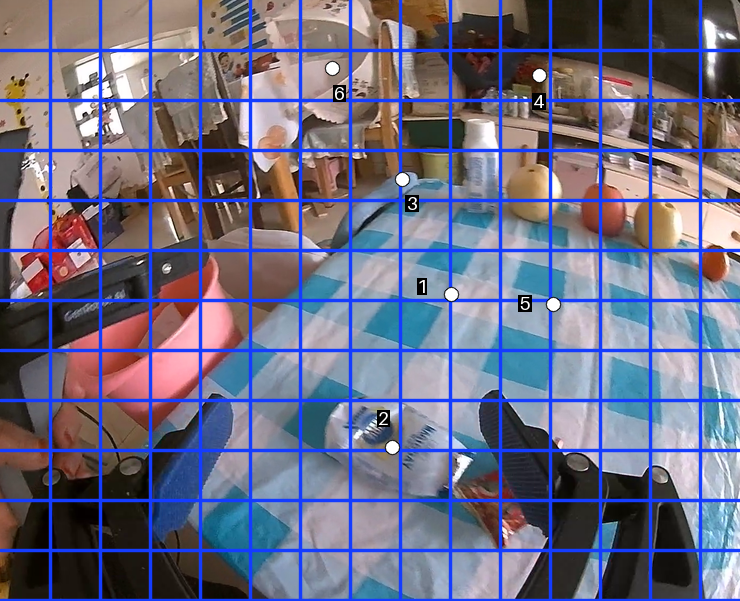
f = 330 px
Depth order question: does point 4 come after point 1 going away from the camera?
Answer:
Yep.
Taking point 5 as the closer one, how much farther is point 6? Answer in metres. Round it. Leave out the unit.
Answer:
0.92
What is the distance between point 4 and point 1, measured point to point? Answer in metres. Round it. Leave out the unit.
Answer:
1.45
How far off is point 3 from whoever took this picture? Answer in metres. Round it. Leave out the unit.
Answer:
0.56
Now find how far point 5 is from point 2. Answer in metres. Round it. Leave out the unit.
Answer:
0.21
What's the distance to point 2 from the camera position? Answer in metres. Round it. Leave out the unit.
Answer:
0.19
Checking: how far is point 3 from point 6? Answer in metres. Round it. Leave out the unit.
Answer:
1.09
